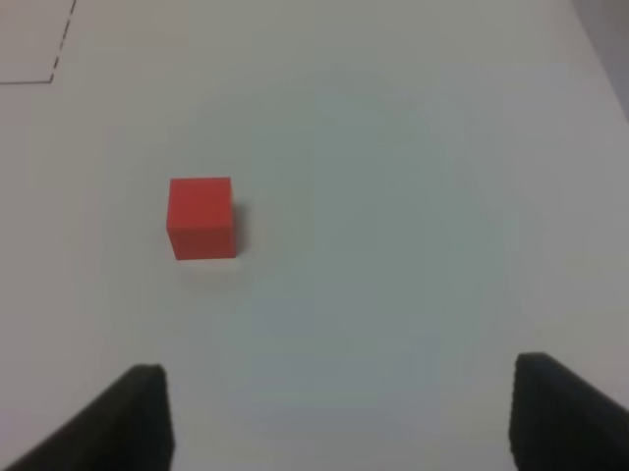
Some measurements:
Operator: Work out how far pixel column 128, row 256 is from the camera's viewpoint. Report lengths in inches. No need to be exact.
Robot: Roughly 16 in
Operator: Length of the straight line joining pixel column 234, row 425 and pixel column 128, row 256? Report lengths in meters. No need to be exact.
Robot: Roughly 0.14 m
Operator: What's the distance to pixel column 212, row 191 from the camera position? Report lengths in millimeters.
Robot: Roughly 395 mm
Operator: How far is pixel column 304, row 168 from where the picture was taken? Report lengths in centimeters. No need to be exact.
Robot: Roughly 46 cm
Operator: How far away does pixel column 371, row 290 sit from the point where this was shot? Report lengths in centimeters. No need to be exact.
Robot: Roughly 39 cm
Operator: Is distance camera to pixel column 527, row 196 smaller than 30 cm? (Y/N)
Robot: N
